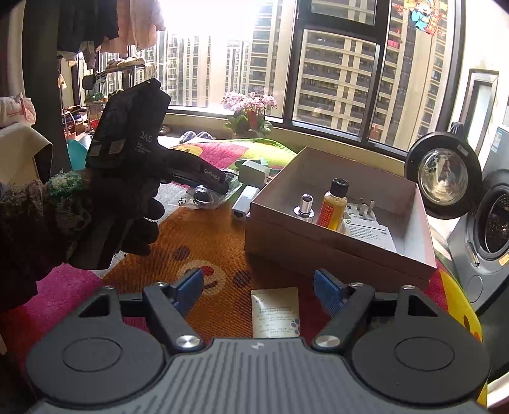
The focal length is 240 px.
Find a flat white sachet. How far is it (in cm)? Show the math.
Pixel: (275, 313)
Edges: (251, 314), (299, 312)
Size in pixels = √((299 - 251)² + (314 - 312)²) = 48 px
Actual size ≈ 4.4 cm
Distance from the camera = focal length × actual size / size in pixels = 240 × 4.4 / 48 = 22.0 cm
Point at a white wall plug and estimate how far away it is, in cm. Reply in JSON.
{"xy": [363, 213], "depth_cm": 31.5}
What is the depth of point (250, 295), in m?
0.229
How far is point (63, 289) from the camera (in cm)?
19.2
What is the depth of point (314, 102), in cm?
185.4
